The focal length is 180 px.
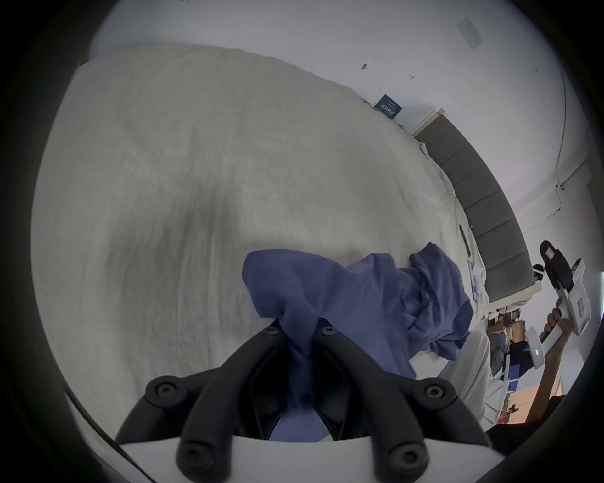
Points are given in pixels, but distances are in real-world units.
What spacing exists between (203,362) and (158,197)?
138 millimetres

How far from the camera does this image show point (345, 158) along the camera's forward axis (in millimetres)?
279

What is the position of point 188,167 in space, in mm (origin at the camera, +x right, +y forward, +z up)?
(-111, 141, 73)

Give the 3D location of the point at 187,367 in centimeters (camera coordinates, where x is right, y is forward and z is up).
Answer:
(-8.1, 8.8, -8.9)

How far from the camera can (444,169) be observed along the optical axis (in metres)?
0.75

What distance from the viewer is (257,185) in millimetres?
172

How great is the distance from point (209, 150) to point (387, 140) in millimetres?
549

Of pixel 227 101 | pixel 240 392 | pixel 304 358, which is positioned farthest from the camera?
pixel 227 101

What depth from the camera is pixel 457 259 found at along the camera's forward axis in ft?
1.41

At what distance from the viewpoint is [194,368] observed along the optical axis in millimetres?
90

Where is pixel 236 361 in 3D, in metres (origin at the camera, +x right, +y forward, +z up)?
(-0.028, 0.061, -0.050)

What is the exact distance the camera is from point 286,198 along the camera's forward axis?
0.18m

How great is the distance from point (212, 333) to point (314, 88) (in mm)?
629

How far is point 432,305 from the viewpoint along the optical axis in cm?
19.5

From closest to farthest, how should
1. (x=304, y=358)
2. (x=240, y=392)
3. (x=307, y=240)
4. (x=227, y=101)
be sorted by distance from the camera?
(x=240, y=392), (x=304, y=358), (x=307, y=240), (x=227, y=101)

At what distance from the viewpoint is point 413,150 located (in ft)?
2.08

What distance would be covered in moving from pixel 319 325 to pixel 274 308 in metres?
0.03

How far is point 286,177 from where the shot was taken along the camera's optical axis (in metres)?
0.20

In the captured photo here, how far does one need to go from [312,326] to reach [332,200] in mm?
163

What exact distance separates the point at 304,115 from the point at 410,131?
116.4 centimetres

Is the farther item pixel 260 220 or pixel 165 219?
pixel 260 220

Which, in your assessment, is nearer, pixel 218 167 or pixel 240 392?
pixel 240 392
